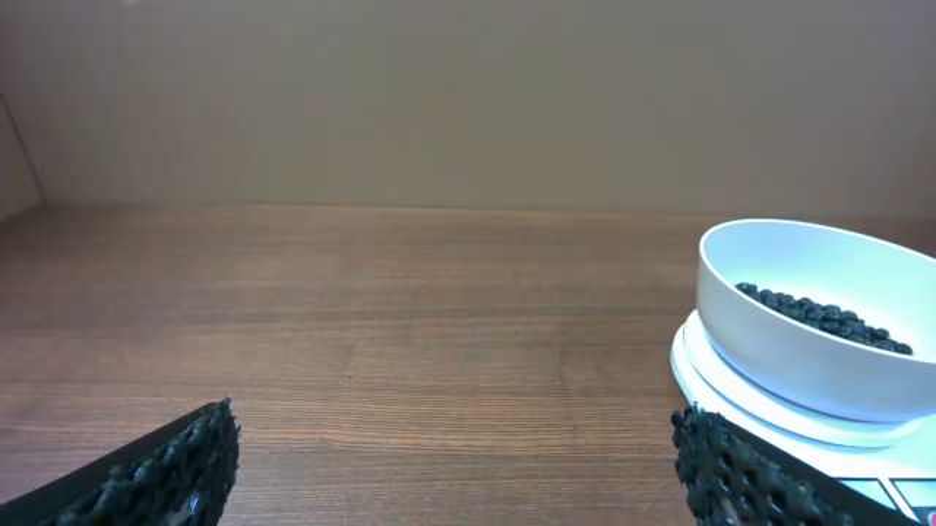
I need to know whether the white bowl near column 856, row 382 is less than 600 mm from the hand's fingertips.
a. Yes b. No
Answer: a
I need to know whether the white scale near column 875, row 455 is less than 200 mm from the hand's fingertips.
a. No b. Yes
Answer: a
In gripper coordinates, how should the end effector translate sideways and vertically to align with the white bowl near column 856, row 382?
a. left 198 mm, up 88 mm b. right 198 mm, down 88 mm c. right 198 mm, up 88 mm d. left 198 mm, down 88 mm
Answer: b
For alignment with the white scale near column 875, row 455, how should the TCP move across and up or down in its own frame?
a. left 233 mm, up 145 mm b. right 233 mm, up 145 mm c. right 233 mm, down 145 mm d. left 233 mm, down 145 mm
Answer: c
